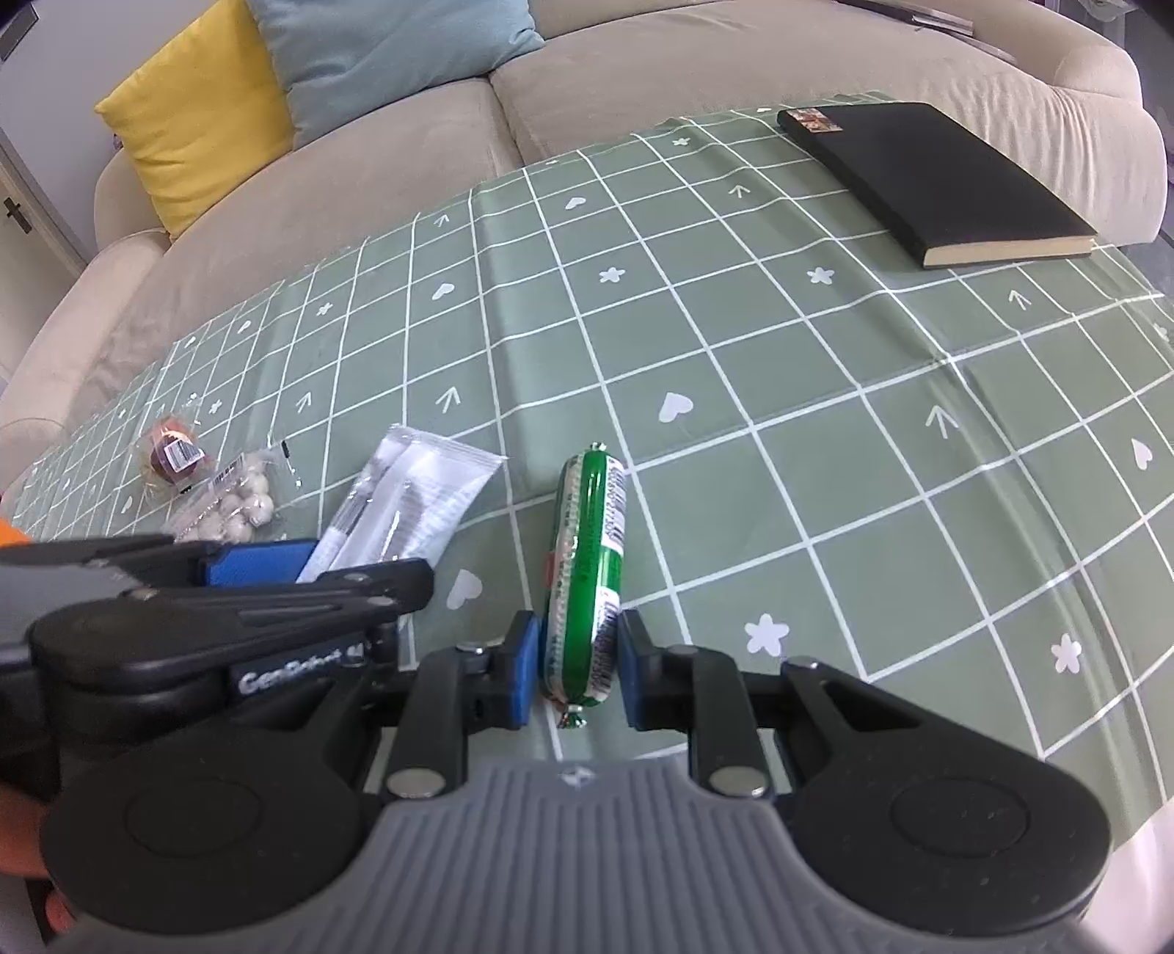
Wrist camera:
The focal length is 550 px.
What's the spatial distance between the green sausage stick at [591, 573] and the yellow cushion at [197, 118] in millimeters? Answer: 1107 mm
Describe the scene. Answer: A gripper holds a green and silver wrapped stick over a table with a green checked tablecloth. Several small clear packets and a black book lie on the table. Behind it is a beige sofa with yellow and blue cushions.
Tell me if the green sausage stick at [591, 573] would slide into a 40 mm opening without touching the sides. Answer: Yes
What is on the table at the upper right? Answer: It is a black book.
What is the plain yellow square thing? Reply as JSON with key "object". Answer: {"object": "cushion"}
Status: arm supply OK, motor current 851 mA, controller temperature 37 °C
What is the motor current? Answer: 851 mA
